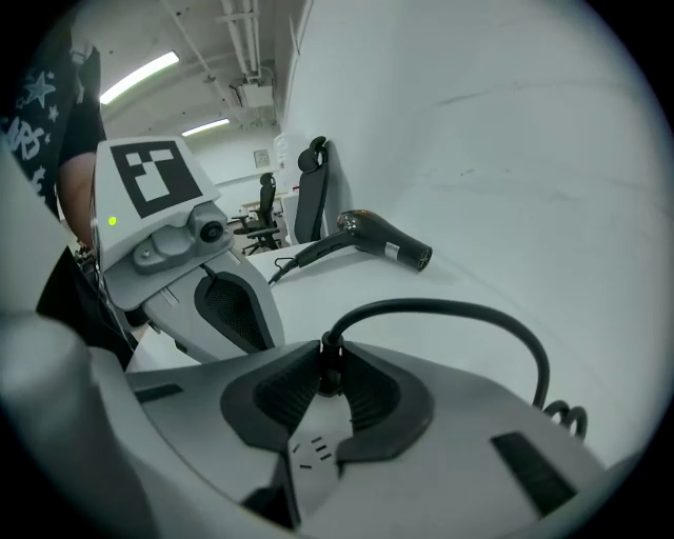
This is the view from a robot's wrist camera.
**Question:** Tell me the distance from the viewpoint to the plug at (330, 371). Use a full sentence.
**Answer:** The plug at (330, 371) is at a depth of 3.9 inches.

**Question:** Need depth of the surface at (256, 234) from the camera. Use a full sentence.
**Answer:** The range from the camera to the surface at (256, 234) is 42.6 inches.

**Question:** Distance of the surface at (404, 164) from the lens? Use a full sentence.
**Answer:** Looking through the camera, the surface at (404, 164) is about 12.9 inches away.

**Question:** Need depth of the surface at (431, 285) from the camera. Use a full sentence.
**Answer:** The estimated depth of the surface at (431, 285) from the camera is 9.2 inches.

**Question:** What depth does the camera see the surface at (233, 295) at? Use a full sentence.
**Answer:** The distance between the lens and the surface at (233, 295) is 4.5 inches.

